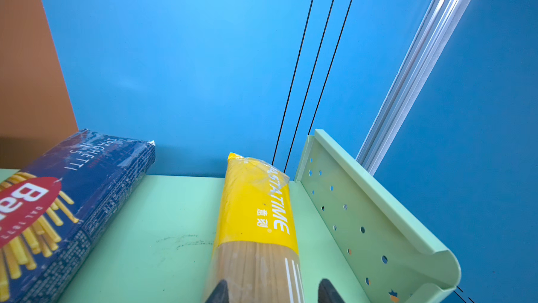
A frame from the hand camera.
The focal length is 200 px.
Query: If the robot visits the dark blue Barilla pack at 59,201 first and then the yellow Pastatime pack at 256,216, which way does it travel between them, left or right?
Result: right
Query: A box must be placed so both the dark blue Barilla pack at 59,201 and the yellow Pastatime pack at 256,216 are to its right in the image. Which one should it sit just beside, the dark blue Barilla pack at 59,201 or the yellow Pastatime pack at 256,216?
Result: the dark blue Barilla pack
